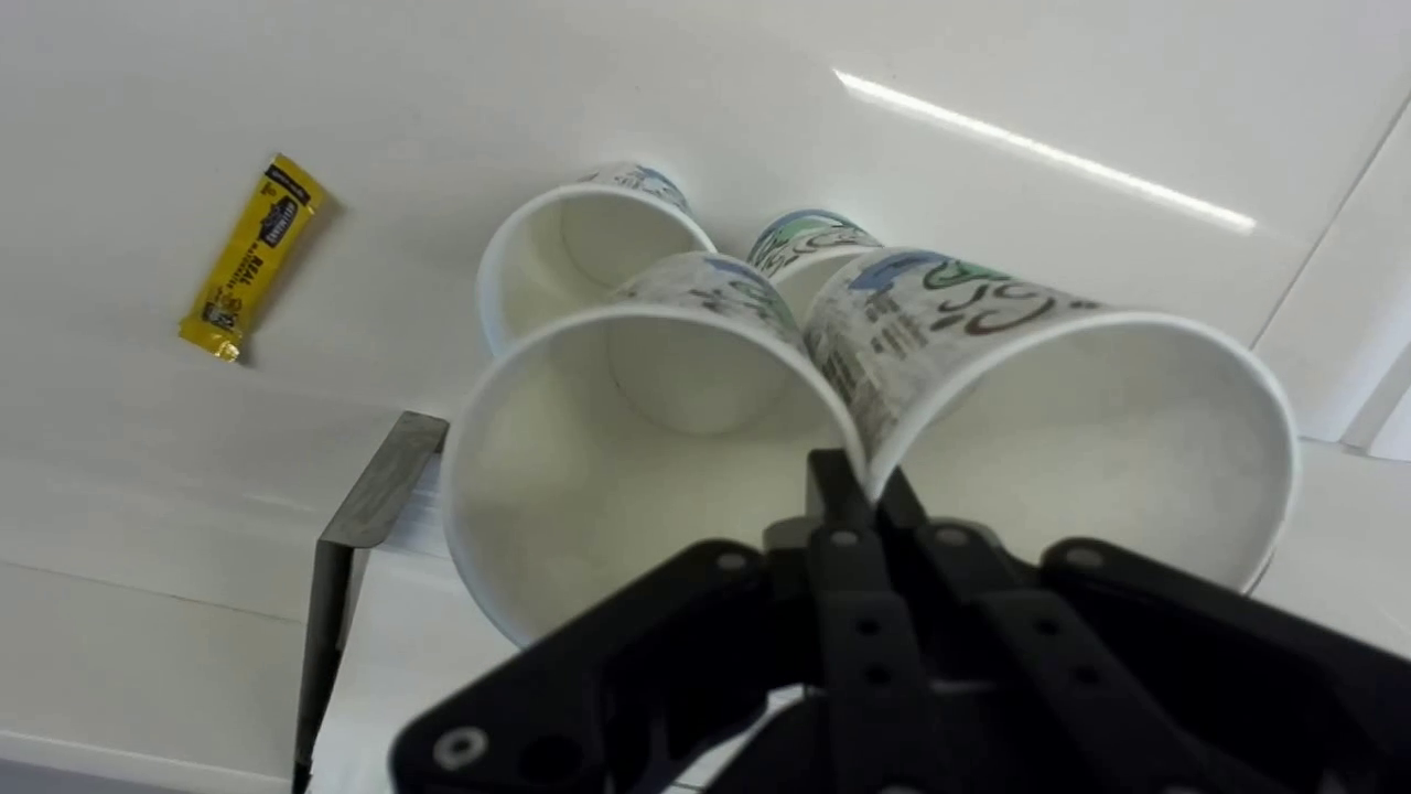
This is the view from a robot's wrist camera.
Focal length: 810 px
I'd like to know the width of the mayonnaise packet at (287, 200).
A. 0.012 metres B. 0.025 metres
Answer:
B
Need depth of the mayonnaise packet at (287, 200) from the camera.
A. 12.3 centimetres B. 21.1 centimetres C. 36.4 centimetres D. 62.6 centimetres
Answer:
C
